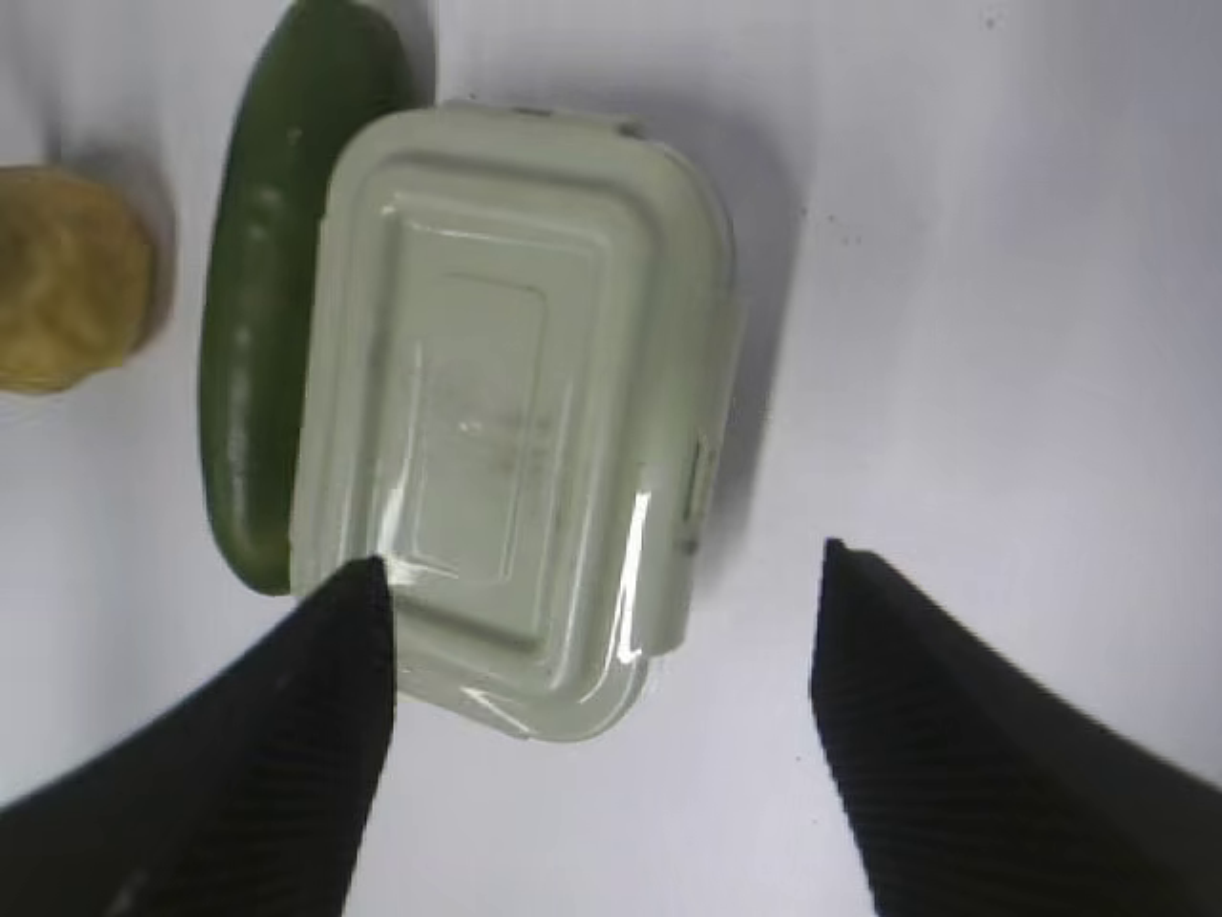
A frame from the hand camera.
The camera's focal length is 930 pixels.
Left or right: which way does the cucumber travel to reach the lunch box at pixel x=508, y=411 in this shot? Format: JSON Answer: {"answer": "right"}
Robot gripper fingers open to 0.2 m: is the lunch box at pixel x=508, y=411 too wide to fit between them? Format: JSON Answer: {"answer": false}
